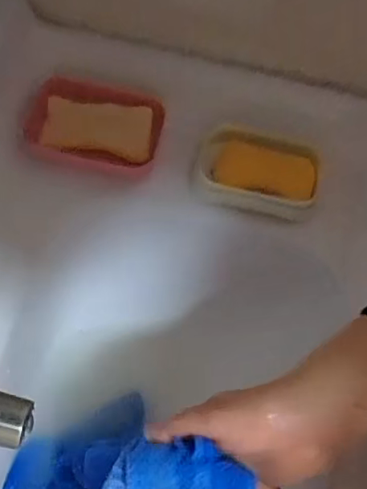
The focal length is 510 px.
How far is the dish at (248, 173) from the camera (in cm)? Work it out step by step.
Endpoints: (195, 159), (317, 190)
True span ≈ 12.2 cm
Span in pixels = √((317 - 195)² + (190 - 159)²) = 126 px
Depth = focal length × true span / span in pixels = 510 × 12.2 / 126 = 49.4 cm
